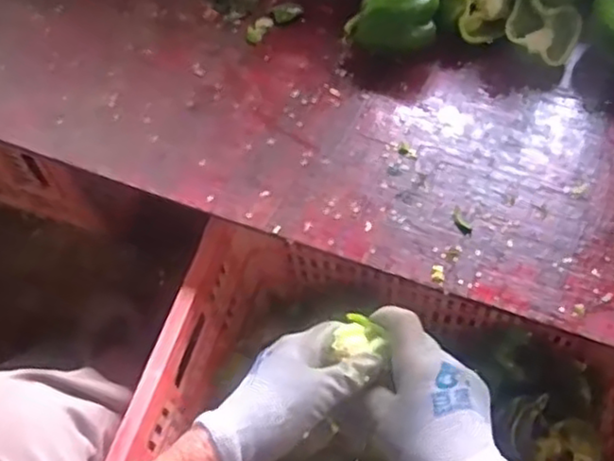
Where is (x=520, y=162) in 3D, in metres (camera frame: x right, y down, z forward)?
(0.226, -0.071, 0.683)

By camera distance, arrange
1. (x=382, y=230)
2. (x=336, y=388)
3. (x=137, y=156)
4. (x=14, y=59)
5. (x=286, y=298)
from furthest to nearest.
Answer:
(x=286, y=298)
(x=14, y=59)
(x=137, y=156)
(x=382, y=230)
(x=336, y=388)

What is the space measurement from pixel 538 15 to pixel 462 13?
0.293 feet

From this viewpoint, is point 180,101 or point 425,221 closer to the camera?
point 425,221

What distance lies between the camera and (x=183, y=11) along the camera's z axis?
0.832 m

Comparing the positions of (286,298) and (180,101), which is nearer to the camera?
(180,101)

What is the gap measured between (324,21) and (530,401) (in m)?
0.531

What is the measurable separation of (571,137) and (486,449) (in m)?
0.414

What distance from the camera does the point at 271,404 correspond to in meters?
0.422

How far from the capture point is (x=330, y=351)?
0.476 metres

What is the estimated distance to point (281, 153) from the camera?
27.47 inches

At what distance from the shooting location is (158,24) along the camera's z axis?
82.2cm

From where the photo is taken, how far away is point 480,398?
1.462ft

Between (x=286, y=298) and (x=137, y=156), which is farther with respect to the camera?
(x=286, y=298)

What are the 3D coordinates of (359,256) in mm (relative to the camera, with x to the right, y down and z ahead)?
(51, 24, 629)

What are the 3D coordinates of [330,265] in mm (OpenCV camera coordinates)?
(32, 44, 844)

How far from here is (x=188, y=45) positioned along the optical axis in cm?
79.8

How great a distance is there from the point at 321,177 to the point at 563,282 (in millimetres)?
259

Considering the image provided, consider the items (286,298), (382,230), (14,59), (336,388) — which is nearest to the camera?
(336,388)

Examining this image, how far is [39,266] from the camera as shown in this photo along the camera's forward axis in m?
1.089

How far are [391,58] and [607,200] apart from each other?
0.309 m

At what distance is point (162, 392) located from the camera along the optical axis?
2.143 feet

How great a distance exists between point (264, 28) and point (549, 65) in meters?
0.337
